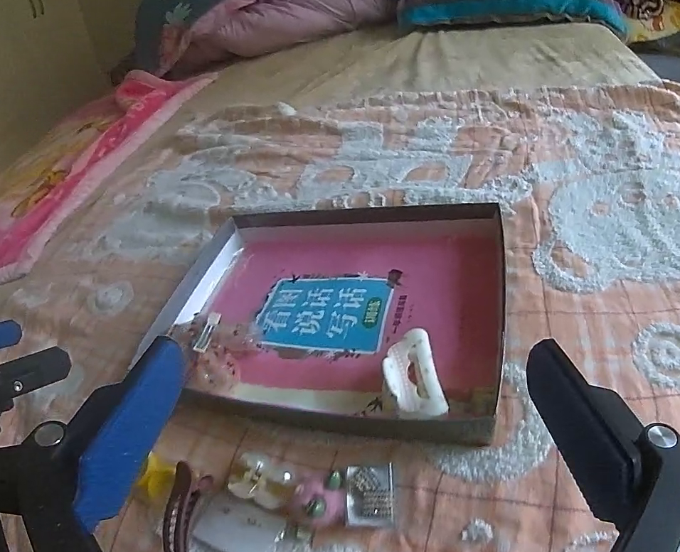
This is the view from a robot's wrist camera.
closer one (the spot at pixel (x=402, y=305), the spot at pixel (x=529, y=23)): spot at pixel (x=402, y=305)
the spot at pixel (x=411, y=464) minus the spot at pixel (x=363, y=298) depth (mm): -117
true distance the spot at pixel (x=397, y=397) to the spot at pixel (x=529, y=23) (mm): 1077
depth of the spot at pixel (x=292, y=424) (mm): 313
